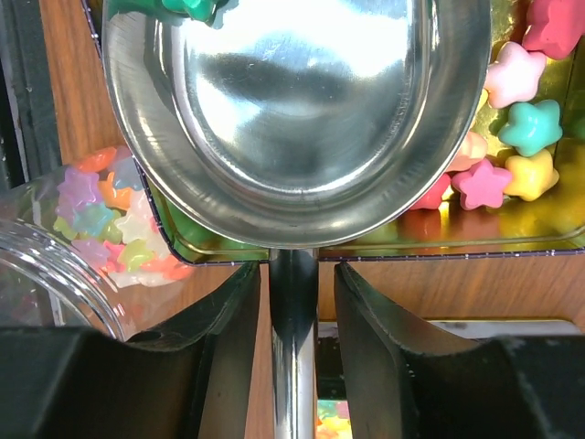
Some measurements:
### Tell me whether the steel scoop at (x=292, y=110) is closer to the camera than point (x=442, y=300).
Yes.

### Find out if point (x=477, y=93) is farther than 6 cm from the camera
Yes.

